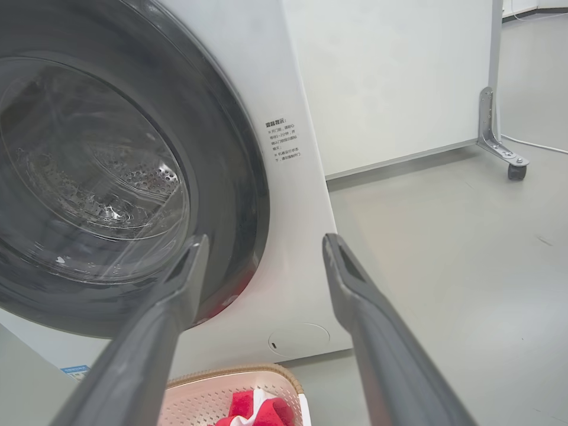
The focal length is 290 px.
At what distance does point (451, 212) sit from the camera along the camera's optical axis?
89.6 cm

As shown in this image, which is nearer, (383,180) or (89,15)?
(89,15)

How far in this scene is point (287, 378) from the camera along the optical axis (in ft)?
1.36

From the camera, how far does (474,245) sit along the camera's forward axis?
758 millimetres

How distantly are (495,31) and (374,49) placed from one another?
1.150ft

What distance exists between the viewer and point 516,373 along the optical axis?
0.48m

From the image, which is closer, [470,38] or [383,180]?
[470,38]

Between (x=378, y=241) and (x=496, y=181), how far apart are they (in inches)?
17.72

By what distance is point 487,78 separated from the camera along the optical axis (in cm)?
94.2

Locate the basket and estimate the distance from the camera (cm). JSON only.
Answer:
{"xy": [235, 388], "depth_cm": 46.4}

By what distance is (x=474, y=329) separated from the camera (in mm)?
567

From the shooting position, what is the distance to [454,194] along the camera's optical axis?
0.96 metres

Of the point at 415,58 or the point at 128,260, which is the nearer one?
the point at 128,260

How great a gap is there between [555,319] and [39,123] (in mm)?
898

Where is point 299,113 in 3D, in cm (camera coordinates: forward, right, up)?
(34.1, 1.6, 11.2)

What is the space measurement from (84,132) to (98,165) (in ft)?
0.16

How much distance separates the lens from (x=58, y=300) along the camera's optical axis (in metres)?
0.45

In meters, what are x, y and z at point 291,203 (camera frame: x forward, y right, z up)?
(0.394, 0.010, 0.013)
